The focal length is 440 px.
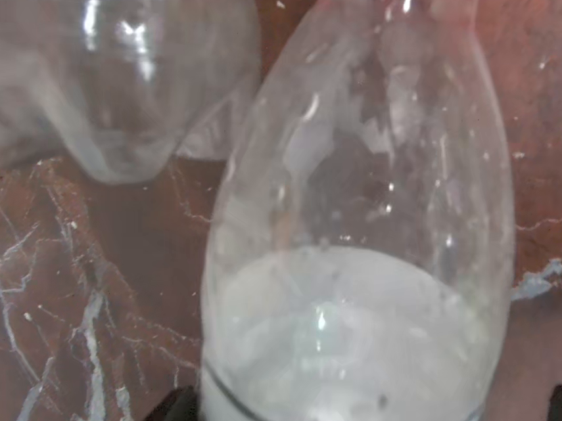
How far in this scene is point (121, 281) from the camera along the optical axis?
7.65 inches

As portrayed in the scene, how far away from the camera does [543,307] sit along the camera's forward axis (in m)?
0.109

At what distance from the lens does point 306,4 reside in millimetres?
111

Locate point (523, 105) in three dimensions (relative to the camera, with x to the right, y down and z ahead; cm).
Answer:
(5.7, -2.3, 9.3)

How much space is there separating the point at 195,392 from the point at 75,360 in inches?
5.93

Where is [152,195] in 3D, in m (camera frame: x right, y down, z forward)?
(-0.043, -0.006, 0.167)

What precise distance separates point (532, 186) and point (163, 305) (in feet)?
0.464

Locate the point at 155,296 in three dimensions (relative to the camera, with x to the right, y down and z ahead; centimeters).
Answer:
(-4.5, 3.0, 18.7)

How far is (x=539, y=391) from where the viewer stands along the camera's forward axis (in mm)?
118

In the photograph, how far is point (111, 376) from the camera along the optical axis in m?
0.224

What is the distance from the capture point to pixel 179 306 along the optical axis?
0.598 feet

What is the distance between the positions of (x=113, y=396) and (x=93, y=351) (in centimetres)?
2.3

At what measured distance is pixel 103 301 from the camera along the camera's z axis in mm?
205

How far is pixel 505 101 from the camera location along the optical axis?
95 millimetres

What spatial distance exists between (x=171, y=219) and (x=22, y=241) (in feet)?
0.285

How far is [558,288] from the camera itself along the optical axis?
0.343 ft
